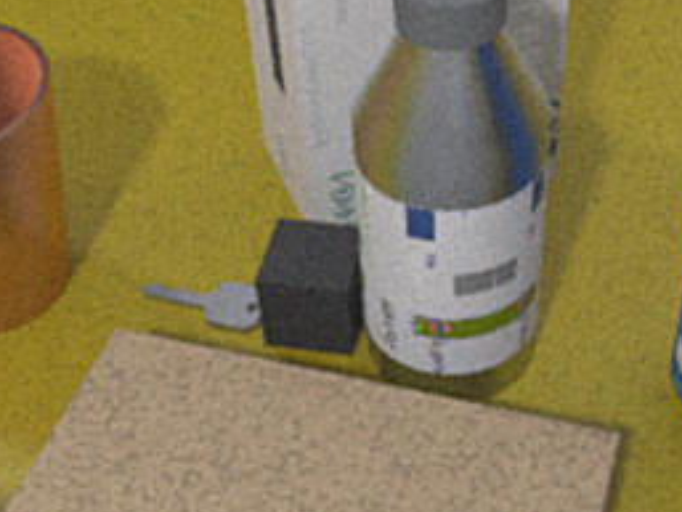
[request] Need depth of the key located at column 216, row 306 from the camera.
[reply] 44.1cm
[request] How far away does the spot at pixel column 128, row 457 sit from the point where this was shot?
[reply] 36.5cm
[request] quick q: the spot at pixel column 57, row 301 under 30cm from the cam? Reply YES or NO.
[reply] NO
